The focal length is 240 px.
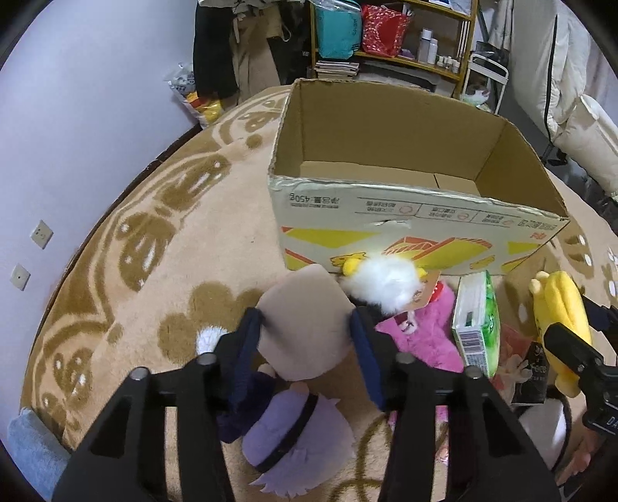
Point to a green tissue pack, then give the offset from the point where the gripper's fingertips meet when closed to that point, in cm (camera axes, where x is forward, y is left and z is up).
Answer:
(475, 320), offset (-1.4, -10.6, -0.8)

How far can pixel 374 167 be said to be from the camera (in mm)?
265

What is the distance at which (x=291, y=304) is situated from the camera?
0.385 ft

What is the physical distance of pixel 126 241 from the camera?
9.32 inches

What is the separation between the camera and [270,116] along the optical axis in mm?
385

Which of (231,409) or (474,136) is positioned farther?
(474,136)

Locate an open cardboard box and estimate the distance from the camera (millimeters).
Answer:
(406, 231), 139 millimeters

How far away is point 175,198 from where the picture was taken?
0.868 ft

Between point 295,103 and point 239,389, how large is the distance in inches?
8.12

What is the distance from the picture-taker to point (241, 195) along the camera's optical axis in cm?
25.7

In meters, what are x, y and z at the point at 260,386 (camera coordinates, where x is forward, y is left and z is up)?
(0.125, 0.027, -0.080)

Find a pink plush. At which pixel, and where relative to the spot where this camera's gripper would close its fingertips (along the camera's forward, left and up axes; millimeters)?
(420, 336), offset (15, -81, -24)

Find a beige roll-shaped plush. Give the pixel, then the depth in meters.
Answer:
[304,313], 0.117 meters

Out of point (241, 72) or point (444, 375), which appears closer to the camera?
point (444, 375)

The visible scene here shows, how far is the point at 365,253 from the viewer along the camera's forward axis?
0.17 metres

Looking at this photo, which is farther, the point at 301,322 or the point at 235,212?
the point at 235,212

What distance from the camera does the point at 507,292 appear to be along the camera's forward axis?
187mm

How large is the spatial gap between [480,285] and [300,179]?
0.14 m

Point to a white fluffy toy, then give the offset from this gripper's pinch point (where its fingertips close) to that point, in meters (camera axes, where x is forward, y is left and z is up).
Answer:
[382,284], offset (0.023, -0.051, 0.013)

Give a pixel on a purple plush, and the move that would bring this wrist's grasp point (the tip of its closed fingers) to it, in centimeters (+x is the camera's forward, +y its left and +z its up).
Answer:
(293, 436), offset (-2.9, 0.7, -6.7)

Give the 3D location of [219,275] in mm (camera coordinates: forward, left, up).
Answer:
(208, 79, -21)

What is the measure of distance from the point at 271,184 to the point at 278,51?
3.706ft

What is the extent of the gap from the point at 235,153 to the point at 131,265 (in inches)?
7.77
